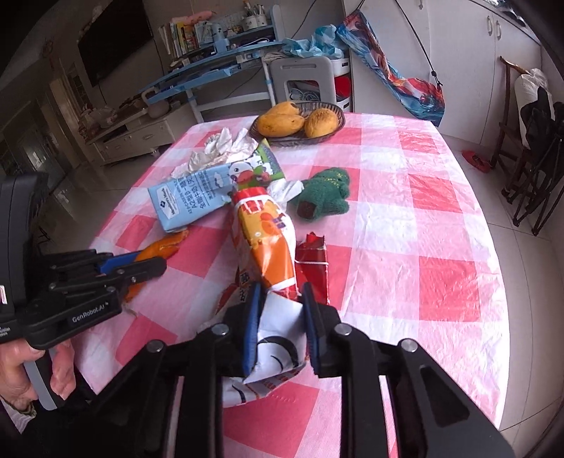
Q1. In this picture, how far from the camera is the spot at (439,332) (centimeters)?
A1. Approx. 10.6cm.

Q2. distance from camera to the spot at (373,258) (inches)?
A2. Approx. 6.1in.

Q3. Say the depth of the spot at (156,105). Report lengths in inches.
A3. Approx. 43.7in.

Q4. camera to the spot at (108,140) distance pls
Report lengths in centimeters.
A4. Approx. 150.3cm.

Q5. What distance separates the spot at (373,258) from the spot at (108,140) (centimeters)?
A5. Approx. 248.2cm.

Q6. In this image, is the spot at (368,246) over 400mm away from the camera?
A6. No.

